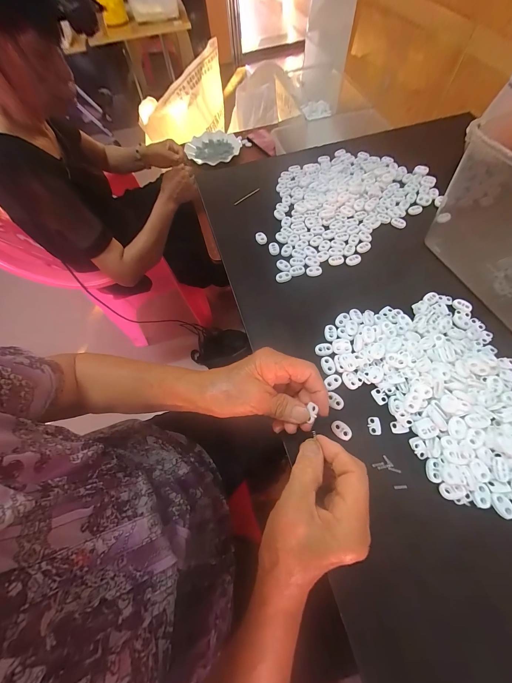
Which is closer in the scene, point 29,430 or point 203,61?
point 29,430

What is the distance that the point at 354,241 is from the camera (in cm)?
38.9

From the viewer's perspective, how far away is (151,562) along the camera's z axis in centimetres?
22.4

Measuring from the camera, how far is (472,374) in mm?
282

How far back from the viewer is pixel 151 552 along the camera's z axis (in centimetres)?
22.6

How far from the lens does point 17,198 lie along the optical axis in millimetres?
596

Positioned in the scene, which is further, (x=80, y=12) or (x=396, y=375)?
(x=80, y=12)

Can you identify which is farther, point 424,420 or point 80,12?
point 80,12

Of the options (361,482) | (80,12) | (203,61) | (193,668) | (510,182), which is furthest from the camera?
(203,61)

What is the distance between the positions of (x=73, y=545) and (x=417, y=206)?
601 mm

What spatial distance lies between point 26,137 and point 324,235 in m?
0.725

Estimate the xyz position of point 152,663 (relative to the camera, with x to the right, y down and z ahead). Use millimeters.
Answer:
(-76, 238, 188)

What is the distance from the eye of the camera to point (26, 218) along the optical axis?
0.624 m

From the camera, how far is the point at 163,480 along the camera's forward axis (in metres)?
0.294

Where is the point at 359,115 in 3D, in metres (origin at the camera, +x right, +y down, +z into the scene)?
(0.291, -0.636, 0.714)

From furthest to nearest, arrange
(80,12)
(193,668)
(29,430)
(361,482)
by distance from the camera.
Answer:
(80,12) > (193,668) > (29,430) > (361,482)

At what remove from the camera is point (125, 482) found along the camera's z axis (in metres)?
0.250

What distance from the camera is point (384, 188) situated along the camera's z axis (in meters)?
0.434

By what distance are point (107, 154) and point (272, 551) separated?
1.150 meters

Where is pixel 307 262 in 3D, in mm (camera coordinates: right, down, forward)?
(76, -118, 378)

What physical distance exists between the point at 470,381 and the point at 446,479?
4.24 inches

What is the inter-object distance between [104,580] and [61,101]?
32.36 inches

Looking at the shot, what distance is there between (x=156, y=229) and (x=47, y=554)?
2.329 feet
